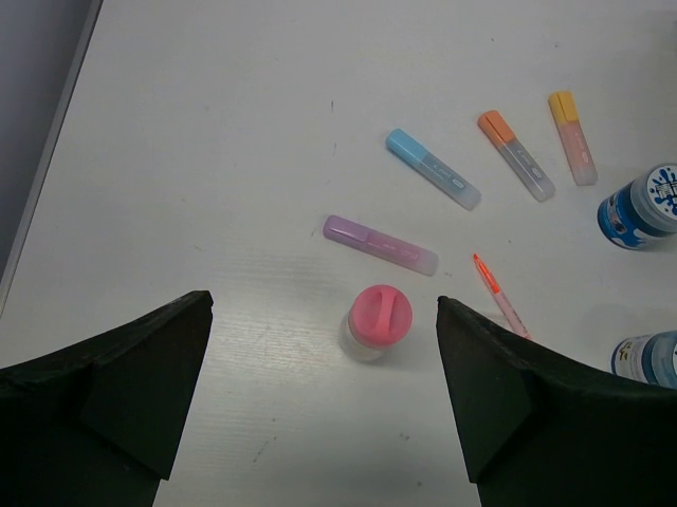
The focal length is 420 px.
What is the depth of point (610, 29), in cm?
52.5
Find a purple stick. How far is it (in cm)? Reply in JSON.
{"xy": [380, 243], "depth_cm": 41.3}
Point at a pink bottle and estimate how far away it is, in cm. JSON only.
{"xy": [380, 318], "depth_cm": 27.4}
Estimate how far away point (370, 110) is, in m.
0.475
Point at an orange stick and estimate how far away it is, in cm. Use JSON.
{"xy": [515, 155], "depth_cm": 45.2}
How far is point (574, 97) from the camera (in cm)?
49.0
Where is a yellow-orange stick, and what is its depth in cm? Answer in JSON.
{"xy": [571, 136], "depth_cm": 46.1}
